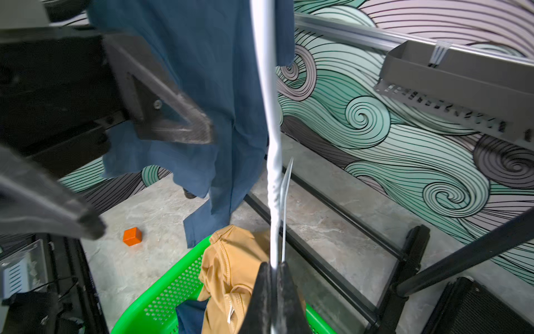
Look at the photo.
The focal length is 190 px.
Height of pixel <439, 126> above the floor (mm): 238
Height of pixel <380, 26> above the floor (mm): 397
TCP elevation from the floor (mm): 390
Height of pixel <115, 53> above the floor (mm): 458
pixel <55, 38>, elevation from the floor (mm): 468
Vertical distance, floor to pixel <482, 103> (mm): 366
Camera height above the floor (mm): 494
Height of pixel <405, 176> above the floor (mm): 77
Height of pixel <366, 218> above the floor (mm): 0
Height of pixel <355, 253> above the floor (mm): 0
